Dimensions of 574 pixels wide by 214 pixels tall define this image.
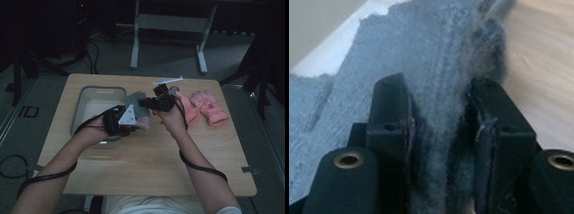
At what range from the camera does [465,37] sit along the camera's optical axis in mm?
96

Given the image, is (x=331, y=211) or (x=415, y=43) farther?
(x=415, y=43)

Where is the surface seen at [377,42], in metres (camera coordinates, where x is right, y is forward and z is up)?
(-0.020, 0.128, 0.023)

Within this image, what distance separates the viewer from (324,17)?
356mm

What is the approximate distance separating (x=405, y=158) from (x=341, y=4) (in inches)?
12.68

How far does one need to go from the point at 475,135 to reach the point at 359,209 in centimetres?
3.9

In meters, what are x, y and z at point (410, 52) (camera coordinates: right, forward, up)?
(-0.006, 0.106, 0.016)

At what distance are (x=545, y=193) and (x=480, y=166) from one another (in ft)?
0.062

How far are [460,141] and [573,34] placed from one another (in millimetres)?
263

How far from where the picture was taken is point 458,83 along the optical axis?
0.094m

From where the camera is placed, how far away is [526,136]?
0.076 meters

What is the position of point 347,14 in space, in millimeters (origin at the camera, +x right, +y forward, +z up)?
(-90, 375, 100)

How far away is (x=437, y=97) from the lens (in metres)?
0.092

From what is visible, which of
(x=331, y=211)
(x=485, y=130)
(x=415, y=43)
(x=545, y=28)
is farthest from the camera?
(x=545, y=28)

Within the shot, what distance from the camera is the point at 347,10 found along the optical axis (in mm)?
373

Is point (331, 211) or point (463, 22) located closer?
point (331, 211)

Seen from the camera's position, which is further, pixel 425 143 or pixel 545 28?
pixel 545 28

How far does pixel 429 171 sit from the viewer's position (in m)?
0.087

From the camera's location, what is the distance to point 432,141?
0.089 metres

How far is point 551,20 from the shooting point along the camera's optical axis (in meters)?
0.331

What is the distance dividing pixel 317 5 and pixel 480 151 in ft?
1.013

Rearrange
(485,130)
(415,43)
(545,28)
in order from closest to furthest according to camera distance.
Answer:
(485,130) < (415,43) < (545,28)

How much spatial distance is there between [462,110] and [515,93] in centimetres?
21.4
